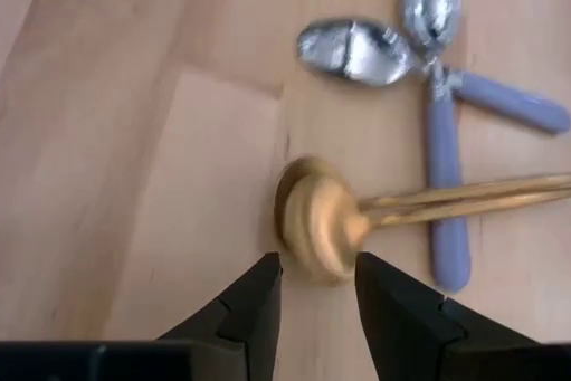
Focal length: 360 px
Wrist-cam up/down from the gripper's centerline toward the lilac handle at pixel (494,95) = up
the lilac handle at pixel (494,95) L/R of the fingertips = right
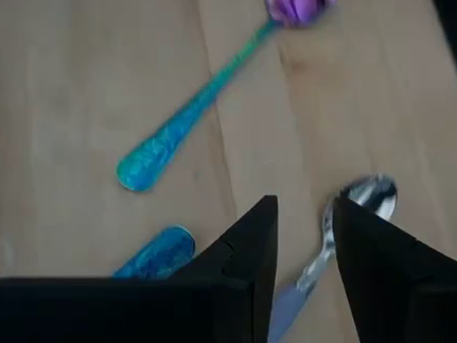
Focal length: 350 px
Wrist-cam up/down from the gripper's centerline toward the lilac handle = down
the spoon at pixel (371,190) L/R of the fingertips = right
